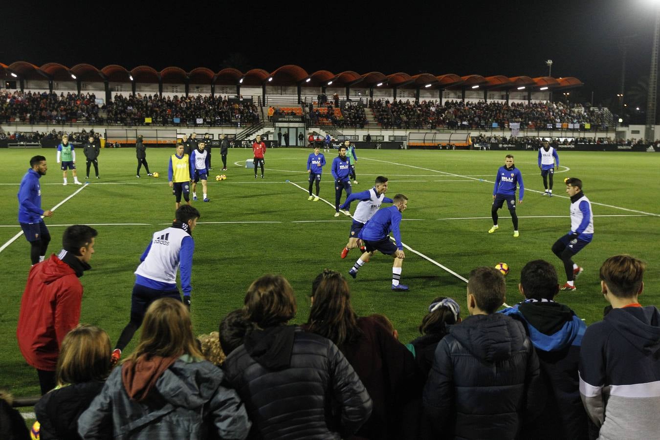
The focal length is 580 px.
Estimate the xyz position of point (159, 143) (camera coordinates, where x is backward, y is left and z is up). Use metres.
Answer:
(-63.03, 18.53, 8.27)

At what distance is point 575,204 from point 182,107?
67342 millimetres

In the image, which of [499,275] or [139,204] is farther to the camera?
[139,204]

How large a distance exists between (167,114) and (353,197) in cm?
6221

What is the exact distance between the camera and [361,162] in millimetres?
41625

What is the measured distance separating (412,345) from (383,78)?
77094mm

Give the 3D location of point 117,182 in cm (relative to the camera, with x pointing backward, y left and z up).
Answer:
(-2708, 995, 175)

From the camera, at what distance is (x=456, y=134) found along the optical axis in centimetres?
6994

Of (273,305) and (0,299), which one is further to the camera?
(0,299)

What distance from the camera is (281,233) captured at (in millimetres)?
15289

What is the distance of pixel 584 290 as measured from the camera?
10.6 meters

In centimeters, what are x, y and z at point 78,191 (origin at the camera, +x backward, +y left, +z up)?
(-2359, 1022, 116)

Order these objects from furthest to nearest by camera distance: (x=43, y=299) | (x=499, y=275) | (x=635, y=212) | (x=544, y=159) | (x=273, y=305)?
(x=544, y=159) → (x=635, y=212) → (x=43, y=299) → (x=499, y=275) → (x=273, y=305)

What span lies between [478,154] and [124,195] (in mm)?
41015

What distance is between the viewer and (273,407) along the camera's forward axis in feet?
11.3

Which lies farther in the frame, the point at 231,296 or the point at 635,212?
the point at 635,212

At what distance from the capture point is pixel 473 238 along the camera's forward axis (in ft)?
49.2

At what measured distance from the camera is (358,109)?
77.4 meters

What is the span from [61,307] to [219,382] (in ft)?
8.19

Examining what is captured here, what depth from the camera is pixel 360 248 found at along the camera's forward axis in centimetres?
1202

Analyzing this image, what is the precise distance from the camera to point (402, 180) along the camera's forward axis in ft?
95.3

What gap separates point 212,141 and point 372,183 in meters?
38.1

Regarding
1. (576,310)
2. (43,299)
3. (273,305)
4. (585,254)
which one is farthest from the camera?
(585,254)
